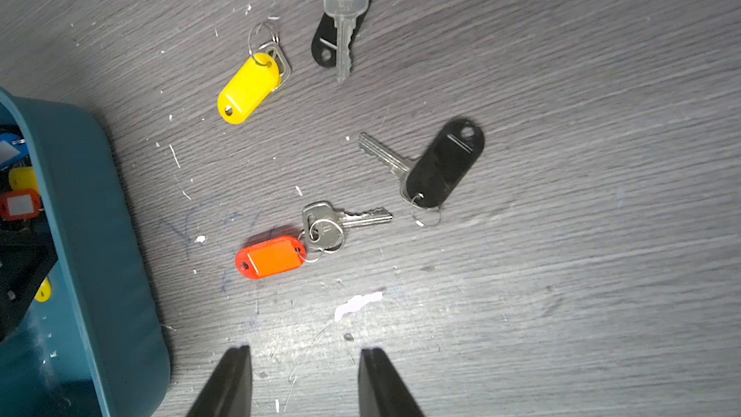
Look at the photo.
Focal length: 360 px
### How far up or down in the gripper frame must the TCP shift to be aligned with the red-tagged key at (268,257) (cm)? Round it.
7 cm down.

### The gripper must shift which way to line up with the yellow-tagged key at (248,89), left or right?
Left.

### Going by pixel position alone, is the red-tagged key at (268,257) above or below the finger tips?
Above.

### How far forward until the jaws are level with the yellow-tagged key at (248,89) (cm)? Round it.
15 cm.

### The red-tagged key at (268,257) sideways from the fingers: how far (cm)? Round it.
3 cm left.

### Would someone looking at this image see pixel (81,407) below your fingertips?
Yes.

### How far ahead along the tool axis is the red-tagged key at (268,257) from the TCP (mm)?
116 mm.

